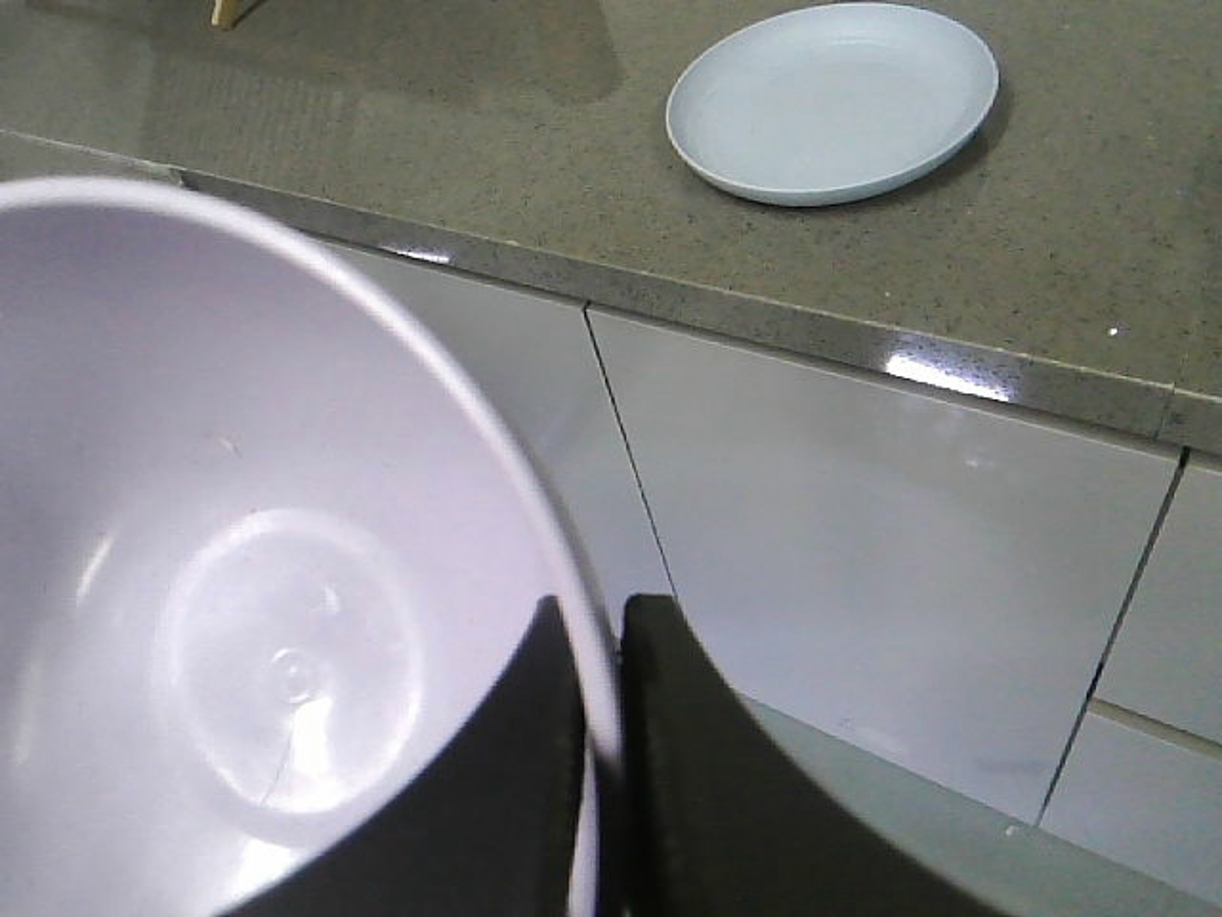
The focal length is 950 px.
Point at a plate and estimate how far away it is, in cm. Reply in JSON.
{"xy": [833, 104], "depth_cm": 69.4}
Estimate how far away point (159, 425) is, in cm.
15.5
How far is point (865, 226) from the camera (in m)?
0.616
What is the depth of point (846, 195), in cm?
60.9
